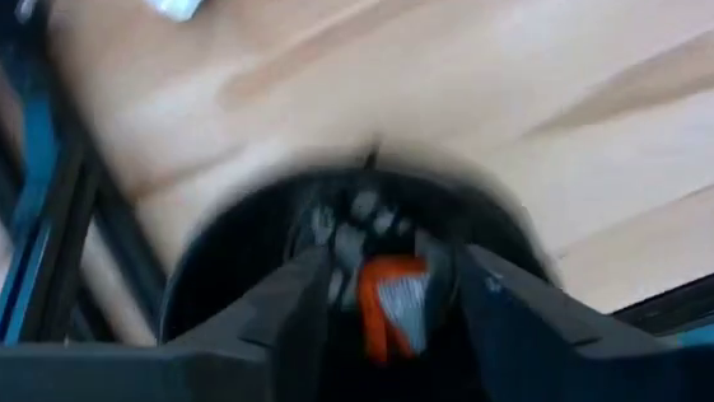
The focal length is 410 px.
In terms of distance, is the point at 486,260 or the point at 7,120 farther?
the point at 7,120

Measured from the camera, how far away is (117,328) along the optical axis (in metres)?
0.28

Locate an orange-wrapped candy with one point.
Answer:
(391, 295)

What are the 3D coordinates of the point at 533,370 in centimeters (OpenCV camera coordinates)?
(3.0, 2.9, 6.9)

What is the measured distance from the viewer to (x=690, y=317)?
0.25 metres

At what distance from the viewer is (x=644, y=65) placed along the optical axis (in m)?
0.23

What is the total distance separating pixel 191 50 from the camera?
0.811 feet

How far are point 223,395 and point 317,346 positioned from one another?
49 mm

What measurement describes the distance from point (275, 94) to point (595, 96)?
0.19 meters

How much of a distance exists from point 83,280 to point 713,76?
0.41m

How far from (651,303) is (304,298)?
26.8 cm

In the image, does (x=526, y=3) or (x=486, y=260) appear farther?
(x=526, y=3)

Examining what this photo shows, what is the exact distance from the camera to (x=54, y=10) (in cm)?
24.8

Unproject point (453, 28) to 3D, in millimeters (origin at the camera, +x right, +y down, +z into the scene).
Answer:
(56, -100, 236)

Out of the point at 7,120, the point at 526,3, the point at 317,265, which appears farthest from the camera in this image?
the point at 7,120

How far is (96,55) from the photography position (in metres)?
0.25

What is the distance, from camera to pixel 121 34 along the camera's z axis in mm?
248

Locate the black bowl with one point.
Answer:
(206, 279)

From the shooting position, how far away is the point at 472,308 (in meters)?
0.09
